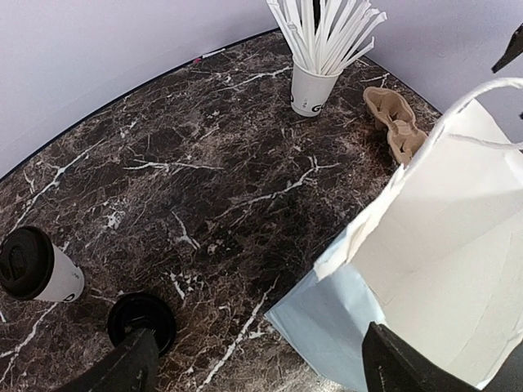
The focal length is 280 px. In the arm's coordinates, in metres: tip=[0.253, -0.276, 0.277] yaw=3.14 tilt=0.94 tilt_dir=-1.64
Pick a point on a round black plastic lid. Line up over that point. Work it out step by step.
Round black plastic lid: at (36, 266)
Spot straight below the gripper: (242, 343)
Gap right in the picture: about -0.225 m
Gap up in the picture: about 0.053 m
Picture right, in the arm's axes = (cos(yaw), sin(yaw)) = (cos(3.14), sin(3.14)) = (-1.000, 0.002)
Picture up, in the arm's axes = (-sin(yaw), cos(yaw)) = (-0.002, -1.000)
Move = gap right * picture right + gap up * picture up = -0.225 * (-1.000, 0.002) + 0.053 * (-0.002, -1.000) = (0.225, -0.053) m
New position = tip + move = (0.253, -0.276) + (0.225, -0.053) = (0.478, -0.329) m
Length of the move = sqrt(0.225^2 + (-0.053)^2) = 0.231 m
Lined up to begin with (within 0.02 m)? 0.231 >= 0.02, so no
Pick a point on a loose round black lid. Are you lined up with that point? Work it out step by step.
Loose round black lid: at (142, 320)
Spot straight below the gripper: (242, 343)
Gap right in the picture: about -0.130 m
Gap up in the picture: about 0.022 m
Picture right, in the arm's axes = (cos(yaw), sin(yaw)) = (cos(3.14), sin(3.14)) = (-1.000, 0.002)
Picture up, in the arm's axes = (-sin(yaw), cos(yaw)) = (-0.002, -1.000)
Move = gap right * picture right + gap up * picture up = -0.130 * (-1.000, 0.002) + 0.022 * (-0.002, -1.000) = (0.130, -0.022) m
New position = tip + move = (0.253, -0.276) + (0.130, -0.022) = (0.383, -0.298) m
Length of the move = sqrt(0.130^2 + (-0.022)^2) = 0.132 m
Lined up (within 0.02 m)? 0.132 >= 0.02, so no
